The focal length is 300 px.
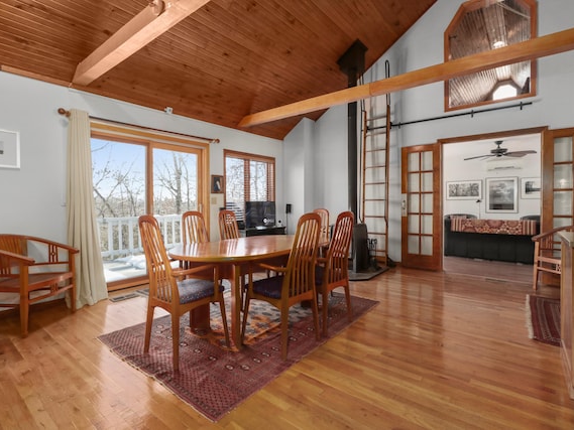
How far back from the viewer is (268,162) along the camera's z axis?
6.12 metres

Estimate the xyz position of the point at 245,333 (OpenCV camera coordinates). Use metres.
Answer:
(-0.36, 1.03, 2.59)

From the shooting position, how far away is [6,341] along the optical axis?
2.47 metres

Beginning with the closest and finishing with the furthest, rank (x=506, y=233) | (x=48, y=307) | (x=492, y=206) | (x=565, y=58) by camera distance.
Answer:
(x=48, y=307)
(x=565, y=58)
(x=506, y=233)
(x=492, y=206)

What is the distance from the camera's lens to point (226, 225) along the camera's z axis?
365 cm

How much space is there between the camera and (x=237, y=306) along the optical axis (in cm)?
227

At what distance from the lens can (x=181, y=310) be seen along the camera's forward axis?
6.77 ft

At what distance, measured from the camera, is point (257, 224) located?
5.48m

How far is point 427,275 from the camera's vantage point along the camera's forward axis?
459cm

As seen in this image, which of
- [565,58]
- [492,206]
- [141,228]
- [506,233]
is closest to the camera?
[141,228]

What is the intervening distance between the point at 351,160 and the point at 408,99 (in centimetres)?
155

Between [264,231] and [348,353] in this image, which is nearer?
[348,353]

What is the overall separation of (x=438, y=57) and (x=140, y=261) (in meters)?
5.78

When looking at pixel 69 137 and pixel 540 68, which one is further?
pixel 540 68

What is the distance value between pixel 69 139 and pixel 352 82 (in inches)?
156

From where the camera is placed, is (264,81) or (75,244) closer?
(75,244)

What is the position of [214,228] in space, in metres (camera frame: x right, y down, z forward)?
(-1.22, 0.22, 5.00)

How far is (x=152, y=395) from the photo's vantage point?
1.77 metres

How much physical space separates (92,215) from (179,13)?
2406mm

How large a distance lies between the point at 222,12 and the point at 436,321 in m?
3.92

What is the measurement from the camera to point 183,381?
1896 mm

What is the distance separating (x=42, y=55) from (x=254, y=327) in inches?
136

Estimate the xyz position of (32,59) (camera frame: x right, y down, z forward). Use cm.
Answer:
(-259, -158, 303)
